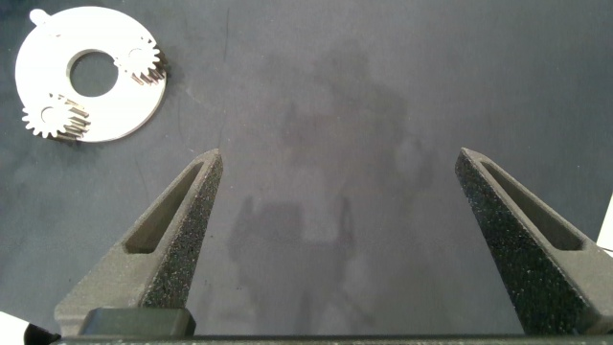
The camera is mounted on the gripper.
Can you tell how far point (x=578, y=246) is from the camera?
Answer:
roughly 7.9 cm
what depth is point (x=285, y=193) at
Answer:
roughly 32.8 cm
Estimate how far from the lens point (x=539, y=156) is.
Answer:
roughly 36.1 cm
